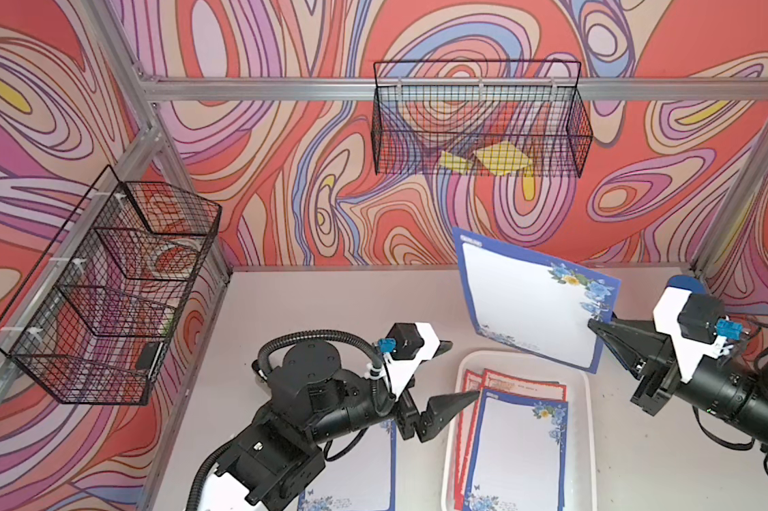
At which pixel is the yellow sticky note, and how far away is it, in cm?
(500, 157), 92.6 cm
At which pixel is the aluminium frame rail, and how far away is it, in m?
(153, 88), 0.890 m
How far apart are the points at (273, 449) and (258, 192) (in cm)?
76.0
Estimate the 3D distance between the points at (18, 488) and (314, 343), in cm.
49.8
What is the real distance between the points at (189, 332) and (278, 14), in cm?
66.6
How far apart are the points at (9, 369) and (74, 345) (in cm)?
10.3
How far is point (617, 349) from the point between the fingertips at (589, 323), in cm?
3.9
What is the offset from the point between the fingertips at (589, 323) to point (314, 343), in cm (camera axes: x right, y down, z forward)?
-28.8, 1.9, -1.9
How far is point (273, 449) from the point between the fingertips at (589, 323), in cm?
35.2
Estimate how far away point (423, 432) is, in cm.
56.2
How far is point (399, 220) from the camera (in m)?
1.162
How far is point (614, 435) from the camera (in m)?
0.955
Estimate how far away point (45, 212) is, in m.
0.710
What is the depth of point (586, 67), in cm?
91.5
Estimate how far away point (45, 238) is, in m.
0.692
